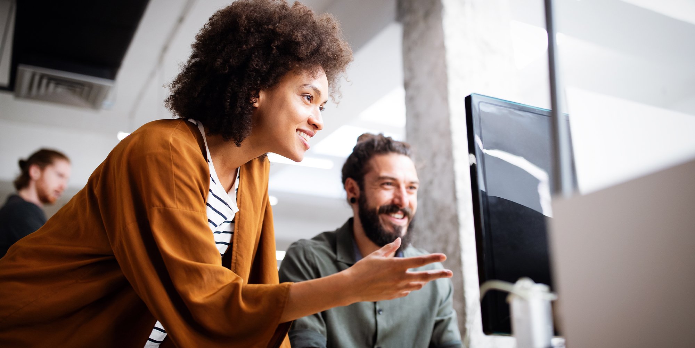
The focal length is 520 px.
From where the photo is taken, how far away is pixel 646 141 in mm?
690

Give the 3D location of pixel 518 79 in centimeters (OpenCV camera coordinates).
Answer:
(92, -51, 279)

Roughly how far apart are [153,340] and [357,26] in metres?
2.74

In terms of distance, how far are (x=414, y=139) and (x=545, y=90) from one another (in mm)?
2213

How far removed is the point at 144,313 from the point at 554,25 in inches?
38.3

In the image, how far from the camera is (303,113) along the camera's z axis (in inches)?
52.0

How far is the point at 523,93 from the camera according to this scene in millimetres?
4406

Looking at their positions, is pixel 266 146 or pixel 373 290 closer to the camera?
pixel 373 290

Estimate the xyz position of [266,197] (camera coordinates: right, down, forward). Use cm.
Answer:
(-23, 7, 150)

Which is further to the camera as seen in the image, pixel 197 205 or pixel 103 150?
pixel 103 150

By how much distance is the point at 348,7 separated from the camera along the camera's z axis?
11.1 ft

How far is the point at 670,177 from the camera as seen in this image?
0.57m

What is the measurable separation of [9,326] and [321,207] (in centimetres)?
698

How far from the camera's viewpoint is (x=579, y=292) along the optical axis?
0.62m

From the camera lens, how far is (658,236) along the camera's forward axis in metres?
0.57

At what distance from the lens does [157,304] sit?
0.95 meters

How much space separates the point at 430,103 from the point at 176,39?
2.13 m

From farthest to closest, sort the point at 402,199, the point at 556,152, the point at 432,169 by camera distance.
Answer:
the point at 432,169
the point at 402,199
the point at 556,152

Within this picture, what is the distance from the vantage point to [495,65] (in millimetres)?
2715

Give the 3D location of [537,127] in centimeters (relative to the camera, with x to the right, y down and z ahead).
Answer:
(36, -9, 99)

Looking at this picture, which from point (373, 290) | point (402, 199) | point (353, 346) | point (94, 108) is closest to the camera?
point (373, 290)

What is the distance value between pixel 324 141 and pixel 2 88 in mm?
3028

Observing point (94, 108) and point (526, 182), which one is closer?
point (526, 182)
